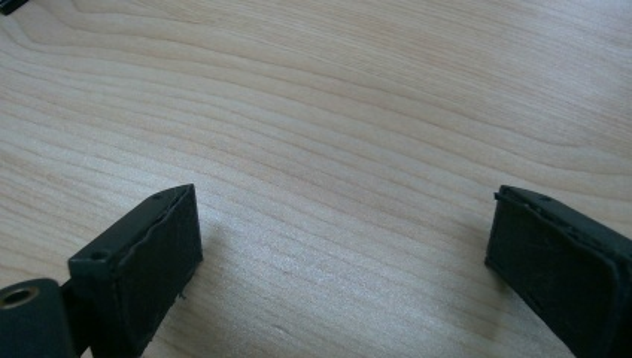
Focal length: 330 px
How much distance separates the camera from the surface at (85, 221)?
Around 10.3 centimeters
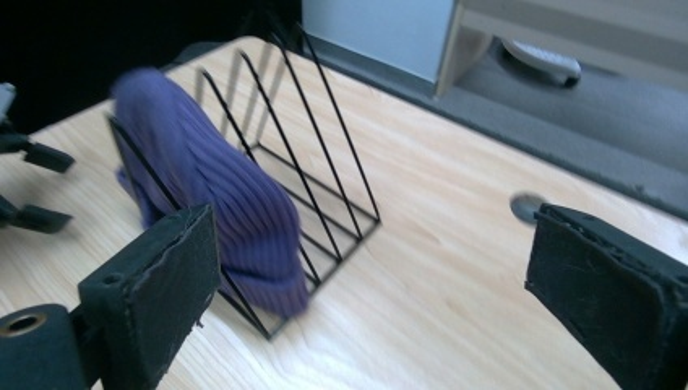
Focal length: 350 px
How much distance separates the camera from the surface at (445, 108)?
Around 148.6 centimeters
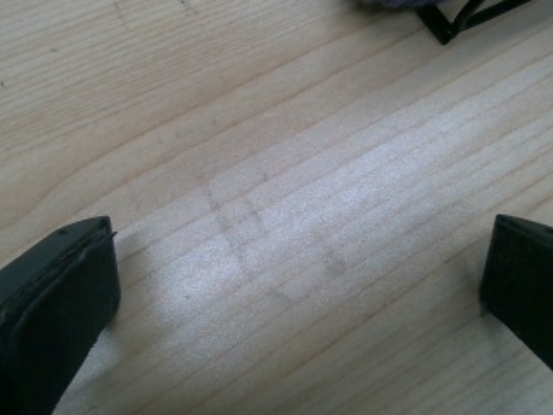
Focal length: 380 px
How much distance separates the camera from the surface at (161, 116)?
Around 11.2 centimeters
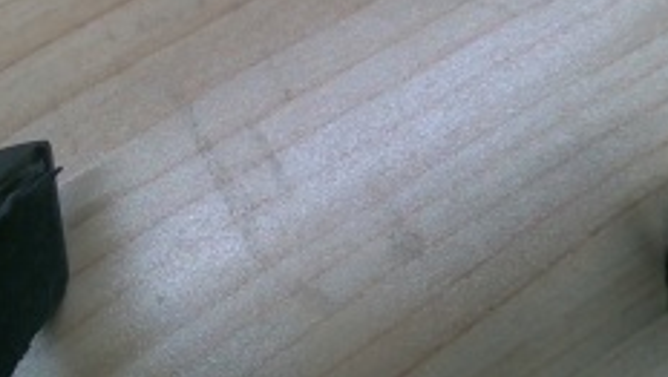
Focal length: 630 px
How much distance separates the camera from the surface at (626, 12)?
Around 11.0 centimeters
